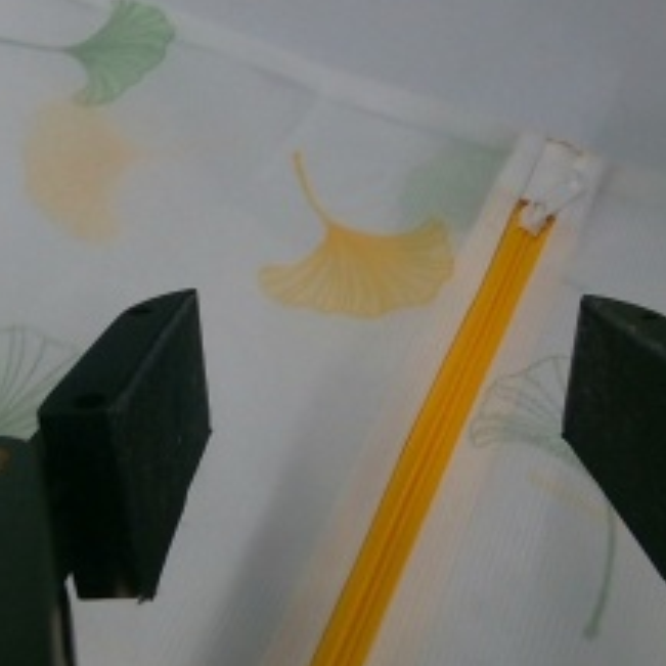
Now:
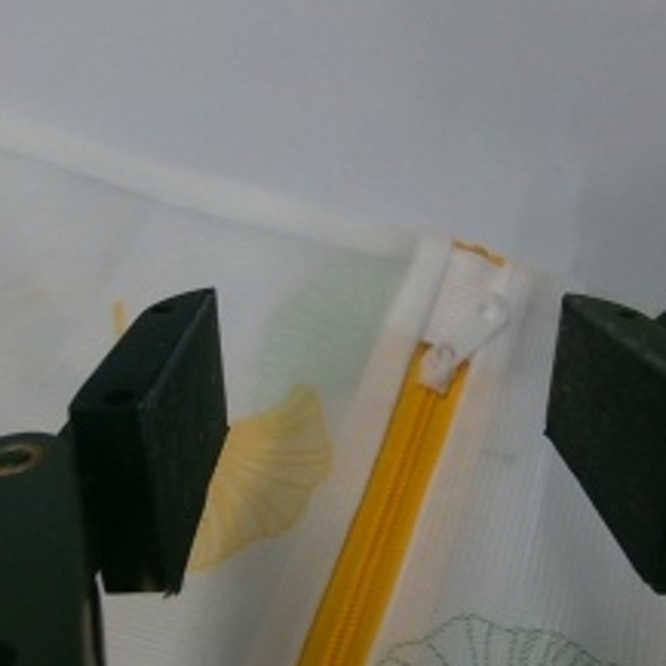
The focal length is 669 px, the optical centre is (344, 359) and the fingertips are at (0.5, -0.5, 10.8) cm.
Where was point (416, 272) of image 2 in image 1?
[517, 155]
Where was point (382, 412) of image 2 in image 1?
[489, 247]
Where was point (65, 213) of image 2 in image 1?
[253, 92]
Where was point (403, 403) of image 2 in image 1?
[506, 239]
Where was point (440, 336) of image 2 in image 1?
[535, 196]
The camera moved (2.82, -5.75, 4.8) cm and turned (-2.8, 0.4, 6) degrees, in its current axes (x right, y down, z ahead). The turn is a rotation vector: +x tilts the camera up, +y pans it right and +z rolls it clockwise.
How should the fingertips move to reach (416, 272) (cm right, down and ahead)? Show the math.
Same point in image 1: (517, 155)
Lens distortion: small
Corrected for the turn = (517, 155) rotated by (2.8, -0.4, -6) degrees = (491, 102)
Shift in y = 102 - 272 = -170 px
Pixels from centre = 102 - 359 = -257 px
Depth = (focal length * move down - pixels from centre * move ahead) / shift = (669 * (-5.75) - (-257) * 4.8) / (-170) = (-3846.75 - (-1233.6)) / (-170) = -2613.15 / (-170) = 15.4 cm
Right of the camera = (x - centre x) * depth / focal length = (416 - 344) * 15.4 / 669 = 1.7 cm
Down from the camera = (y - centre y) * depth / focal length = (272 - 359) * 15.4 / 669 = -2.0 cm
Offset = (right, down, depth) - fingertips = (1.7, -2.0, 15.4) - (0.5, -0.5, 10.8) = (1.2, -1.5, 4.6) cm
Between the fingers? no
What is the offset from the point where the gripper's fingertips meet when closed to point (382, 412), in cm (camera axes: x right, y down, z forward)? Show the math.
Same point in image 1: (489, 247)
Lens distortion: small
Corrected for the turn = (489, 247) rotated by (2.8, -0.4, -6) degrees = (471, 199)
Shift in y = 199 - 412 = -213 px
Pixels from centre = 199 - 359 = -160 px
Depth = (focal length * move down - pixels from centre * move ahead) / shift = (669 * (-5.75) - (-160) * 4.8) / (-213) = (-3846.75 - (-768)) / (-213) = -3078.75 / (-213) = 14.5 cm
Right of the camera = (x - centre x) * depth / focal length = (382 - 344) * 14.5 / 669 = 0.8 cm
Down from the camera = (y - centre y) * depth / focal length = (412 - 359) * 14.5 / 669 = 1.1 cm
Offset = (right, down, depth) - fingertips = (0.8, 1.1, 14.5) - (0.5, -0.5, 10.8) = (0.3, 1.6, 3.7) cm
Between the fingers? no
